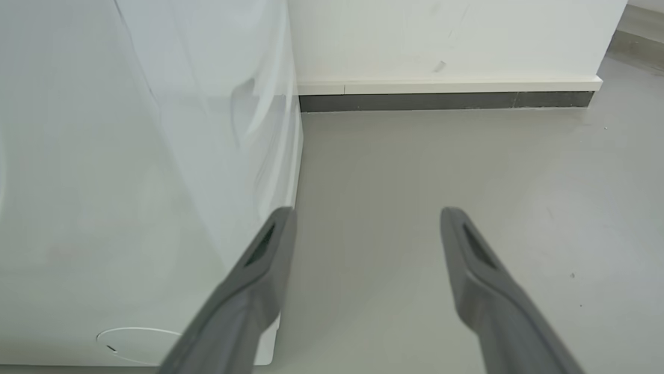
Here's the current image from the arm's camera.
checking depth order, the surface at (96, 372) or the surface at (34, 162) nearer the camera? surface at (34, 162)
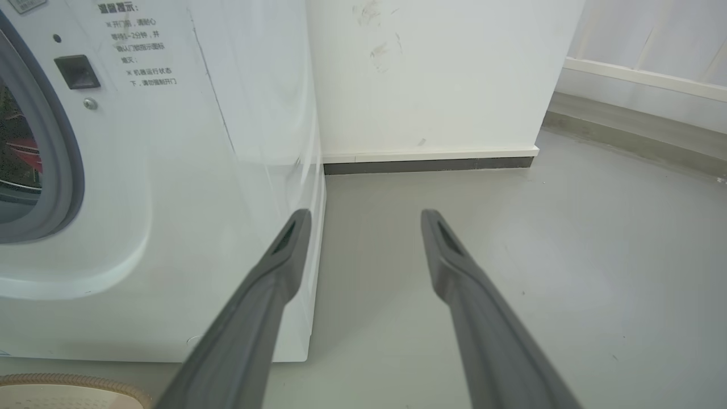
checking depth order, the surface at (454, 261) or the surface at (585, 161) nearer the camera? surface at (454, 261)
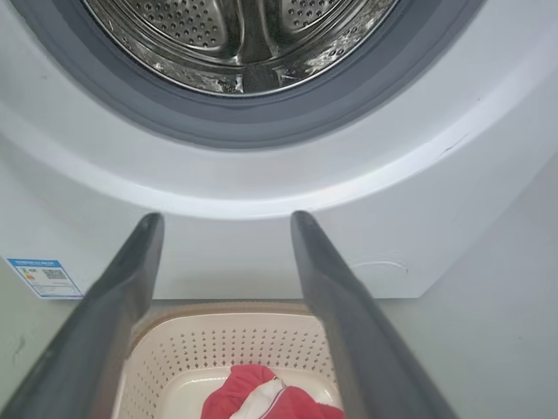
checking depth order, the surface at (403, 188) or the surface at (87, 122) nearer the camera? surface at (87, 122)
